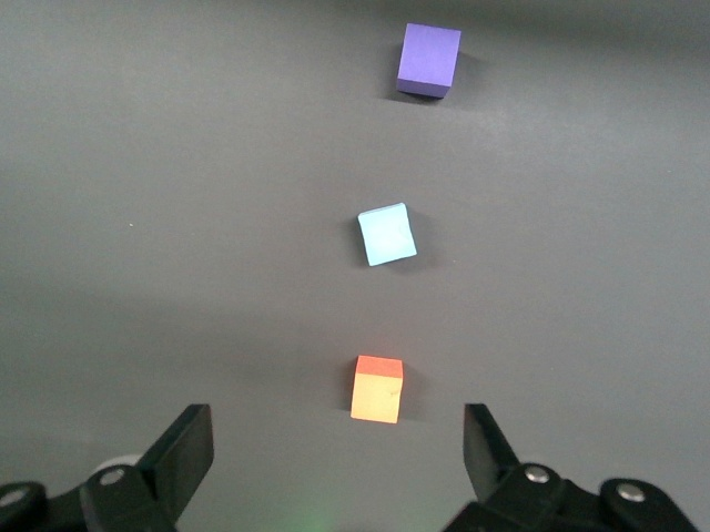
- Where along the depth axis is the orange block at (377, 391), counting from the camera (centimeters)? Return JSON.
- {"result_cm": 54.2}
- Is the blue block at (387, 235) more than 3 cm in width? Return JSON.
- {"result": true}
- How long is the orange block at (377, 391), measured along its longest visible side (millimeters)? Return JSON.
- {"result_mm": 86}
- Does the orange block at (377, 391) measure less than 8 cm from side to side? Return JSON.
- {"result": true}
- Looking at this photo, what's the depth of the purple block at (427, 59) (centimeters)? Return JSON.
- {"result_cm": 47.8}
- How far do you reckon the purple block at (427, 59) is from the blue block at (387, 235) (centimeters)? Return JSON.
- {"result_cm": 20.3}
